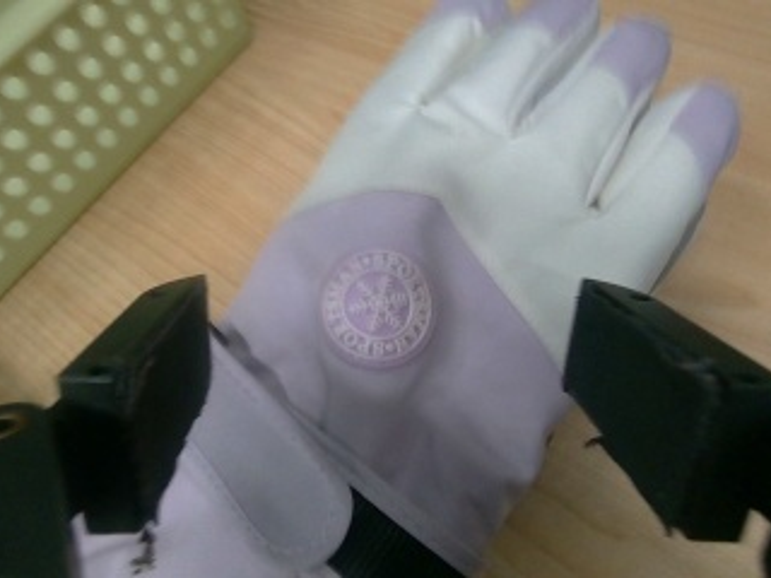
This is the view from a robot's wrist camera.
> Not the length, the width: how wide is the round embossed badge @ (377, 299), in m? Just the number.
0.027
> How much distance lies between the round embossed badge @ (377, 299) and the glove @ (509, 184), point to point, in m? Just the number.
0.048
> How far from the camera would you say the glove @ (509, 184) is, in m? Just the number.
0.138
